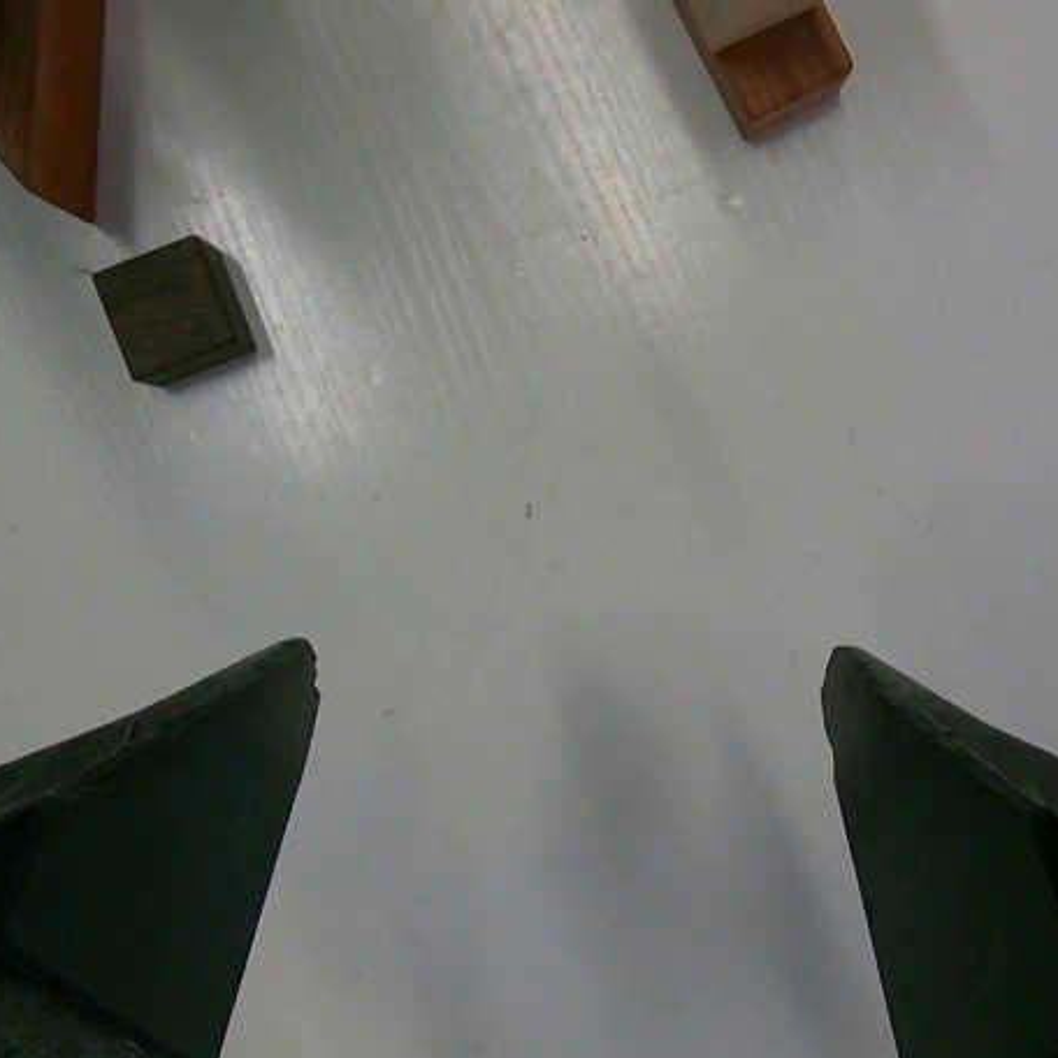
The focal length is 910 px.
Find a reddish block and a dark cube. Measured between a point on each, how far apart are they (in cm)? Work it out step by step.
Reddish block: pixel (22, 82), depth: about 21.5 cm
Dark cube: pixel (175, 307), depth: about 23.3 cm
Offset across the image: about 5.7 cm
Depth offset = 23.3 - 21.5 = 1.8 cm
Straight-line distance = sqrt(offset across the image^2 + depth offset^2) = sqrt(5.7^2 + 1.8^2) = 6.0 cm
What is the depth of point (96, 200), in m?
0.24
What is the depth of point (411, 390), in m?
0.25
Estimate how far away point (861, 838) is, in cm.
12.5
